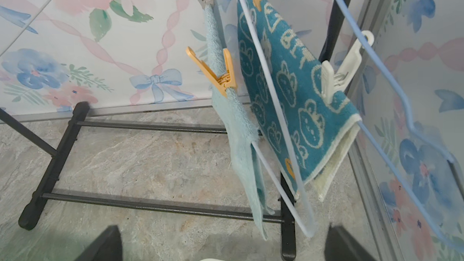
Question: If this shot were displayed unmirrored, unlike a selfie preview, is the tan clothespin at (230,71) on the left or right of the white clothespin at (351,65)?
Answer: Left.

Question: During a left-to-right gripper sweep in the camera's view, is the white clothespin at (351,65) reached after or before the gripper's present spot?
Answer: After.

